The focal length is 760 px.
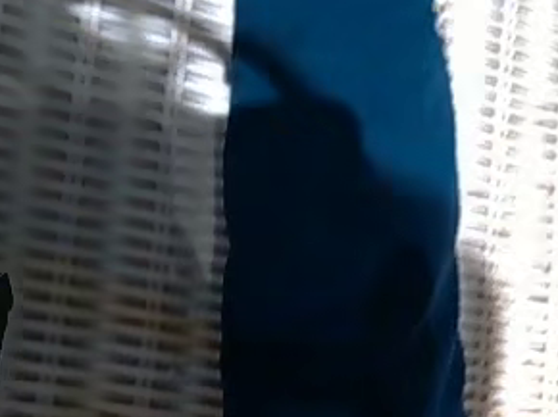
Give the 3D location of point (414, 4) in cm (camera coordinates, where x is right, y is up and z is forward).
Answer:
(3.5, 5.2, 19.6)

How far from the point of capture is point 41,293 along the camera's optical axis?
0.178 m

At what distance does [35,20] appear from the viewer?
0.174m

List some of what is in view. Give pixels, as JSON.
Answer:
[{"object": "navy garment", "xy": [347, 246]}]

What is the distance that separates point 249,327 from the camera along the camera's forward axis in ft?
0.606

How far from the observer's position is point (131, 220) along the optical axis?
185 millimetres

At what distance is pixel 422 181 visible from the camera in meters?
0.194

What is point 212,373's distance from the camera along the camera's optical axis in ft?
0.626

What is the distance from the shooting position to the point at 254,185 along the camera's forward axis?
187mm

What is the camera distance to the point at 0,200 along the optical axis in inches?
6.94
